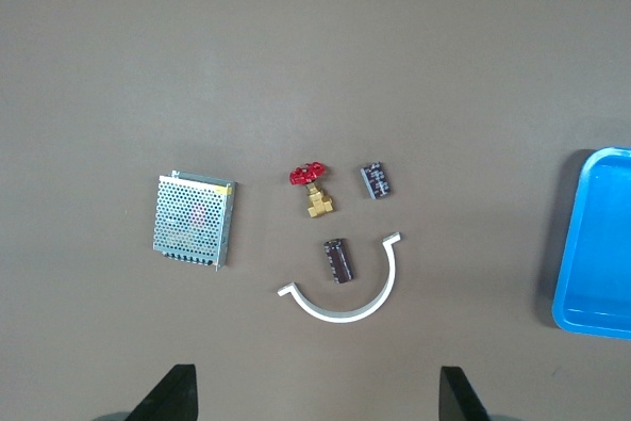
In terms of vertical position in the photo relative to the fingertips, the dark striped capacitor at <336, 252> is further up.
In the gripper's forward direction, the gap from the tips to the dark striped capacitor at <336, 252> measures 43.6 cm.
